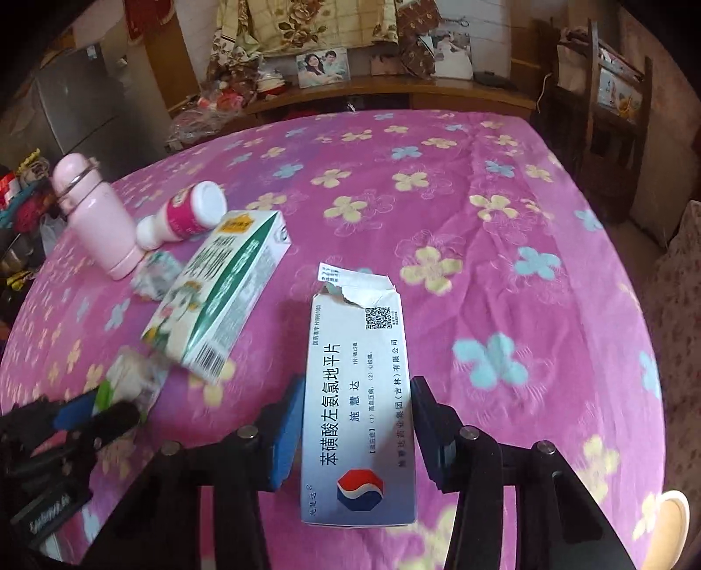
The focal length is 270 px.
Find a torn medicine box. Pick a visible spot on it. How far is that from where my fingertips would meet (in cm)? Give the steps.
Where the fingertips would meet: at (357, 383), depth ~ 12.9 cm
Torn medicine box: at (359, 428), depth ~ 9.8 cm
Forward = object depth - fingertip depth = 9.8 - 12.9 = -3.1 cm
Right of the fingertips ~ 0.0 cm
Down from the fingertips ~ 1.0 cm
Distance = sqrt(forward**2 + right**2 + down**2) = sqrt((-3.1)**2 + 0.0**2 + 1.0**2) = 3.3 cm
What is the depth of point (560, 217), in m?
0.189
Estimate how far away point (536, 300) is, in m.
0.147
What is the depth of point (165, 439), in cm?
12.6
